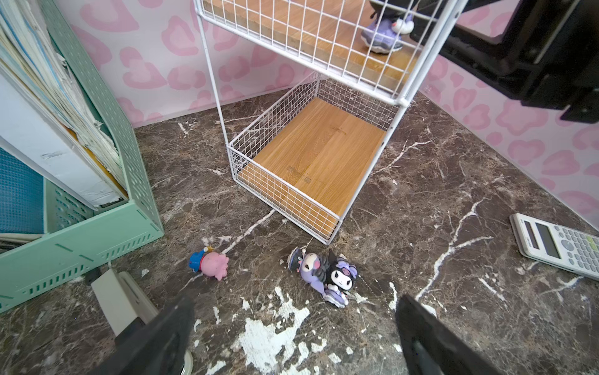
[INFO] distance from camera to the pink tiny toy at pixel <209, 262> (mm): 280
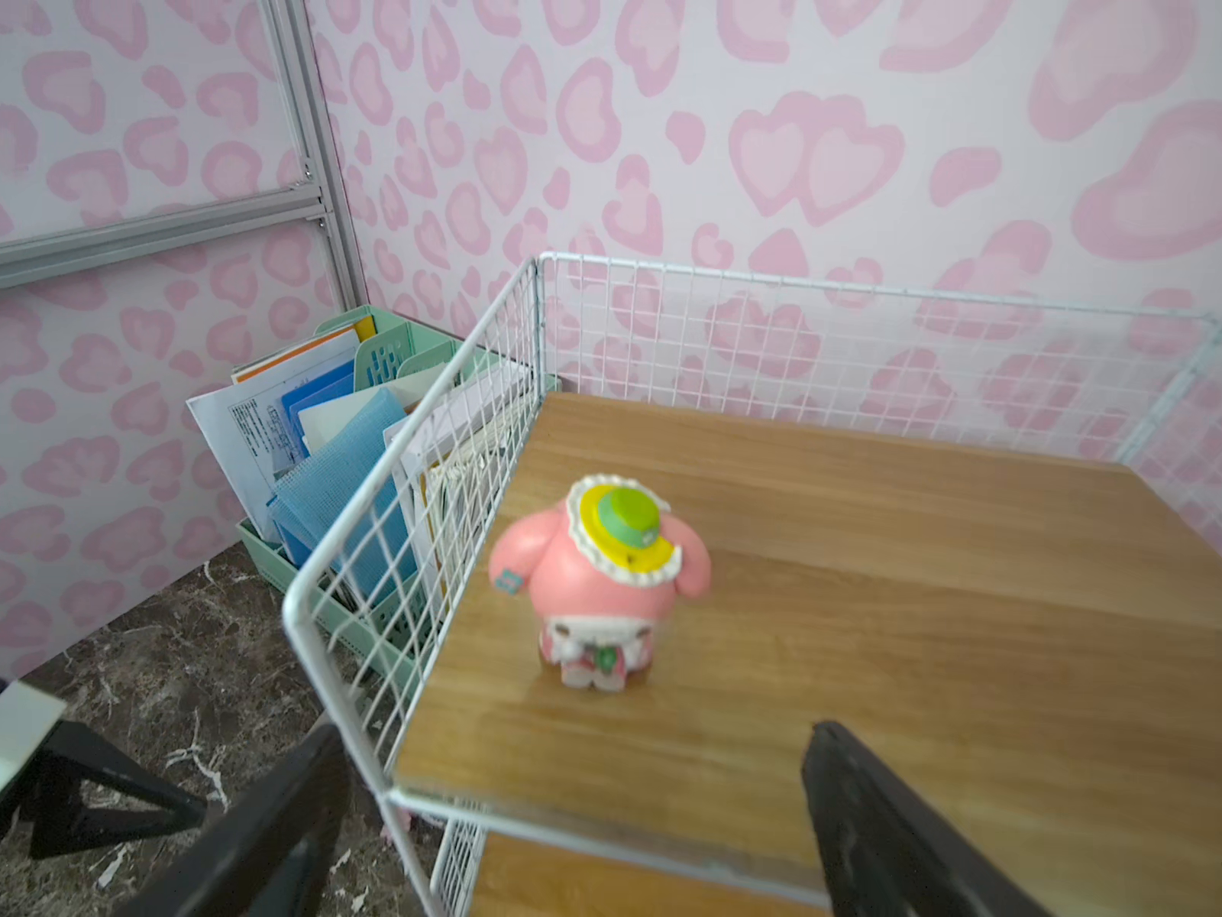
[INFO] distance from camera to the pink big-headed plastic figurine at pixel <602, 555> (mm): 121
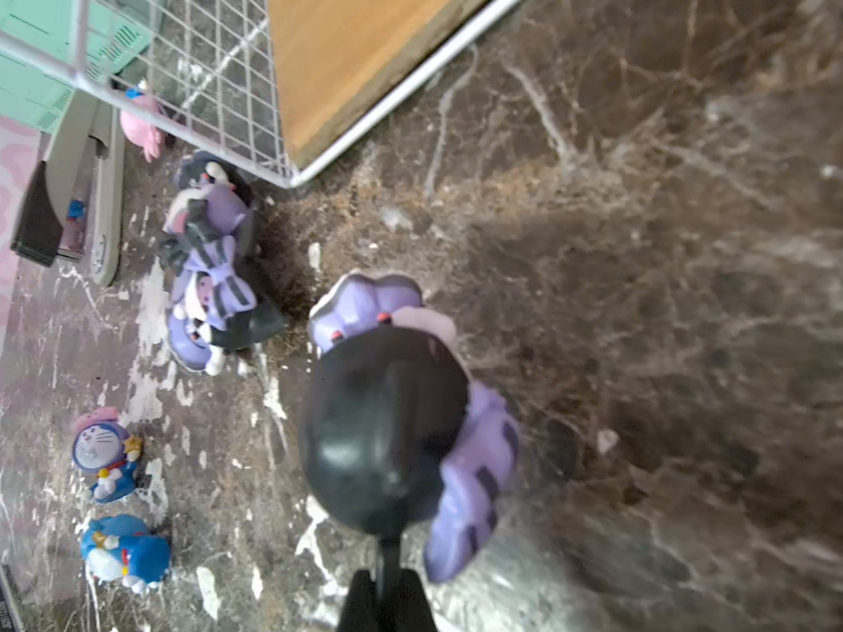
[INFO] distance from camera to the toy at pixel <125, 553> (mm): 225
